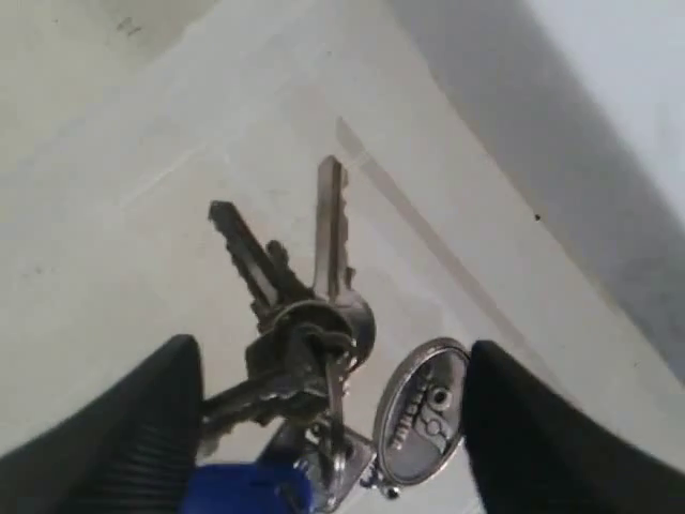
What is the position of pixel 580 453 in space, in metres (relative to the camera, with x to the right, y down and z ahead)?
(0.034, 0.031, 0.075)

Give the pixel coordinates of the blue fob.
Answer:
(247, 487)

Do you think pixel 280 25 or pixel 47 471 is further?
pixel 280 25

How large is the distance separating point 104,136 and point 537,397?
0.236m

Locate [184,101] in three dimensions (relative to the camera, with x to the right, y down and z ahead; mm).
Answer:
(-80, -68, 272)

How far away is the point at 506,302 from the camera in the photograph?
12.00 inches

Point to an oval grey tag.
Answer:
(420,411)

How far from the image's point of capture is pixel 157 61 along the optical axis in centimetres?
27.0

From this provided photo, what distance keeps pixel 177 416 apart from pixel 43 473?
2.4cm

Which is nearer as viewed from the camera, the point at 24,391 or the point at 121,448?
the point at 121,448

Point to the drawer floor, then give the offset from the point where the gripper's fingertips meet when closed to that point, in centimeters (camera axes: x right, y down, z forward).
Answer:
(130,214), offset (-10.3, -4.2, 13.9)

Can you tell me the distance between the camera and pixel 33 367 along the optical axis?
240 millimetres

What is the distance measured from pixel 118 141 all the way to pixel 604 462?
0.817 ft

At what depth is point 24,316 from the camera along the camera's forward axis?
0.240 meters

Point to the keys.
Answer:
(311, 322)

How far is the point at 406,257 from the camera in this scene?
29.9 centimetres

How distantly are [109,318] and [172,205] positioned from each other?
0.203ft

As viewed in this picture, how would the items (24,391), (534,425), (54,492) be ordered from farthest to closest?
1. (24,391)
2. (534,425)
3. (54,492)

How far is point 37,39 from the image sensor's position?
0.252 metres

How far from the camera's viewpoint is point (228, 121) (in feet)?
0.911

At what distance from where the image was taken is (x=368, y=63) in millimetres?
301
